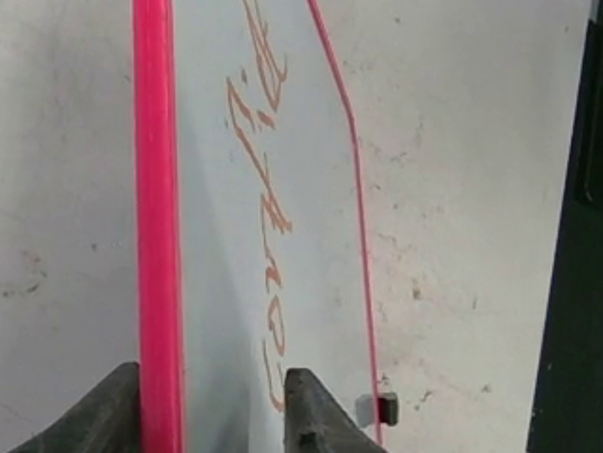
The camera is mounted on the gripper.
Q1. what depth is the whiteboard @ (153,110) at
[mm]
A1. 126

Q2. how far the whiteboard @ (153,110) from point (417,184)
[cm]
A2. 36.8

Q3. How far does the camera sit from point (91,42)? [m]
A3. 0.397

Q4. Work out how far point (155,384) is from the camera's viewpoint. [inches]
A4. 4.5

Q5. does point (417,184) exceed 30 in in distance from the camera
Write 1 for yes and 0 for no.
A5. 0

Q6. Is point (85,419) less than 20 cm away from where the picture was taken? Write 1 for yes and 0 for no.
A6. 1

